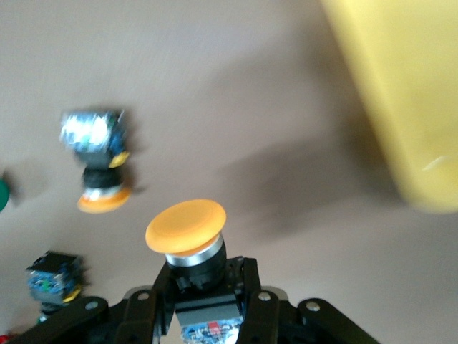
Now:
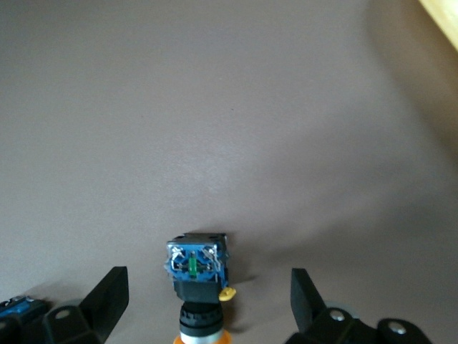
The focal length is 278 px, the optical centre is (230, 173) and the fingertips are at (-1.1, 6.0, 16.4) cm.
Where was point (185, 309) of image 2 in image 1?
[87, 170]
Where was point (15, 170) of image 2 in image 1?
out of view
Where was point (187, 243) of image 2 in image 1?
[81, 118]
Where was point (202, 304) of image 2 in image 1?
[98, 168]
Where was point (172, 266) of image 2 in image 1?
[67, 139]
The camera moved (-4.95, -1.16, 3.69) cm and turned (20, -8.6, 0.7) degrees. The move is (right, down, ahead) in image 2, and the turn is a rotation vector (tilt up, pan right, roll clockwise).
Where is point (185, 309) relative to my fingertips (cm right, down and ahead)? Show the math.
Match in image 1: (87, 170)
Lens distortion: small
With the camera's turn undone = (87, 170) rotated by (-20, 8.6, -0.7) degrees = (131, 269)
Shift in x = 131 - 185 = -54 px
Pixels from centre = 131 - 230 = -99 px
Depth = (focal length * move right - pixels from centre * move ahead) / shift = (278 * (-4.95) - (-99) * 3.69) / (-54) = (-1376.1 - (-365.31)) / (-54) = -1010.79 / (-54) = 18.7 cm
Right of the camera = (x - centre x) * depth / focal length = (185 - 230) * 18.7 / 278 = -3.0 cm
Down from the camera = (y - centre y) * depth / focal length = (309 - 173) * 18.7 / 278 = 9.1 cm
From the fingertips = (right, down, depth) - fingertips = (-3.0, 9.1, 18.7) - (-1.1, 6.0, 16.4) = (-1.9, 3.1, 2.3) cm
Would closing now pinch that exact spot? no
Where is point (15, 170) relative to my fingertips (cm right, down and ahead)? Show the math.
Match in image 1: out of view, so can't triangulate
Depth ≈ 23.7 cm
Right of the camera ≈ -18.6 cm
Down from the camera ≈ -0.3 cm
From the fingertips = (right, down, depth) - fingertips = (-18.6, -0.3, 23.7) - (-1.1, 6.0, 16.4) = (-17.5, -6.3, 7.3) cm
Would closing now pinch that exact spot? no
